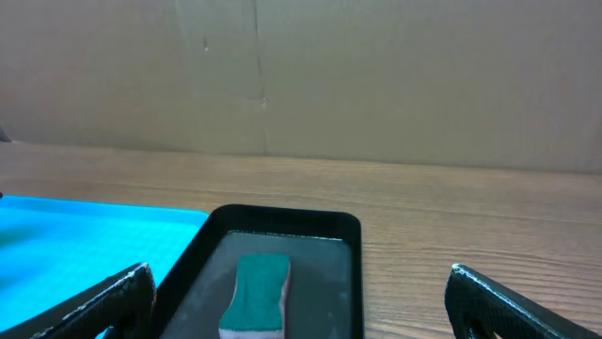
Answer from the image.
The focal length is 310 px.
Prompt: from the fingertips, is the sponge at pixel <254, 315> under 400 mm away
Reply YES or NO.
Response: YES

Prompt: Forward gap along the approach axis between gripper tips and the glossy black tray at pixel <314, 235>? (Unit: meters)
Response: around 0.25 m

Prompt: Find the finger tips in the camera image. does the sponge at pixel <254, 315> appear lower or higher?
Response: lower

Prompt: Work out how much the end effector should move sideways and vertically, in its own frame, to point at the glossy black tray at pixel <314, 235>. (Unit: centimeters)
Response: right by 2 cm, then down by 17 cm

